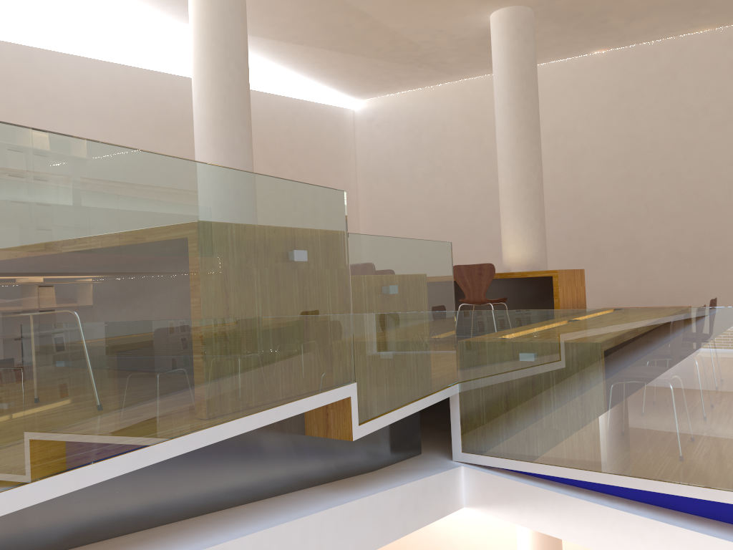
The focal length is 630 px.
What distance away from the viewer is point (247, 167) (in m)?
4.70

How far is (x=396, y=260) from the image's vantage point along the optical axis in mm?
2898

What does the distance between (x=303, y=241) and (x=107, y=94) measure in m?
4.53

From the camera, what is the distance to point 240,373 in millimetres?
1945

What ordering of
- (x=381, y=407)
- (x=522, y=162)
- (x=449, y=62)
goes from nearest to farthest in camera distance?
(x=381, y=407) < (x=522, y=162) < (x=449, y=62)

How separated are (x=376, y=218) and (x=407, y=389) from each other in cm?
628

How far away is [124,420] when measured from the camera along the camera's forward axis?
5.14ft

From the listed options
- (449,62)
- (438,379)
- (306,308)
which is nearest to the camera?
(306,308)

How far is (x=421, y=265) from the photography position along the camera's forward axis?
313 cm

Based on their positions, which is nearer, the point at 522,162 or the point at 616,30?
the point at 522,162

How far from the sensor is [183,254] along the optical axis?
177cm

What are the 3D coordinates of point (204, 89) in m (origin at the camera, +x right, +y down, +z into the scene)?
(-1.18, -1.35, 4.62)

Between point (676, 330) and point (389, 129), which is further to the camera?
point (389, 129)

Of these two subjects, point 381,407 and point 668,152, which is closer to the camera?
point 381,407

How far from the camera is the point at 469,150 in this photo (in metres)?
8.24

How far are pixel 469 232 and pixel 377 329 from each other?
18.9 ft

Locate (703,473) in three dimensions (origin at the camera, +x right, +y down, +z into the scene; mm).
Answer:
(1440, 849, 2714)

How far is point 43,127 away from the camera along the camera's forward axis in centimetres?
539

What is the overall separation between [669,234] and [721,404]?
187 inches

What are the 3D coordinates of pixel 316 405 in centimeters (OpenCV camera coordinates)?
(-18, 47, 228)

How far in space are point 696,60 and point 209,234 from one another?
667 cm

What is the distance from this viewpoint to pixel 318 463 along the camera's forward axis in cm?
270

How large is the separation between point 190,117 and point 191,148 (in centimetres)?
33
